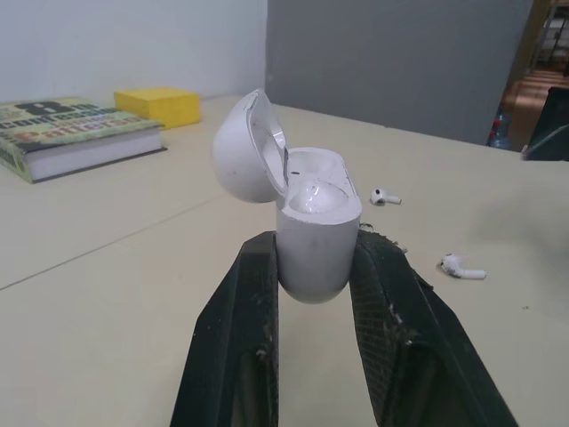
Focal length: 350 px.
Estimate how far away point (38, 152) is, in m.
0.37
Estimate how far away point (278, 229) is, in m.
0.09
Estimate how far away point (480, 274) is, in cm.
25.2
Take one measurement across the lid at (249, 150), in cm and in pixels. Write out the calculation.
True span: about 2.5 cm
Edge pixels: (241, 99), (257, 202)
Apparent span = sqrt((257 - 241)^2 + (202 - 99)^2) = 104 px
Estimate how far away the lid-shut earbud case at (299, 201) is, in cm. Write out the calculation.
True span: about 5.0 cm
Edge pixels: (239, 102), (347, 280)
Apparent span = sqrt((347 - 239)^2 + (280 - 102)^2) = 208 px
Depth = focal length * true span / apparent span = 350 * 5.0 / 208 = 8.4 cm
